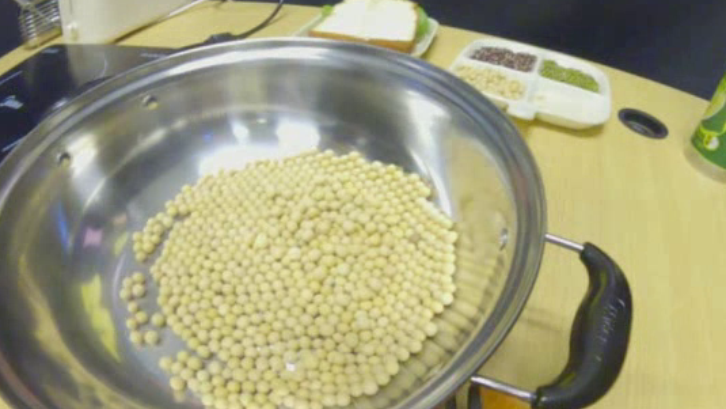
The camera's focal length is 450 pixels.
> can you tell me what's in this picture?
a shiny metal pan holding lots of small round beige beans sits on a light wooden table, with a divided white tray of beans, a plate with bread on it and part of a green can or bottle around it.
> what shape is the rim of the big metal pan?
round
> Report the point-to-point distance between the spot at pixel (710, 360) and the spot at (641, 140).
About 25.5 cm apart.
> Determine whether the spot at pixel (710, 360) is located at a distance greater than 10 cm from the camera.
Yep
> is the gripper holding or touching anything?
no gripper is visible in the photo
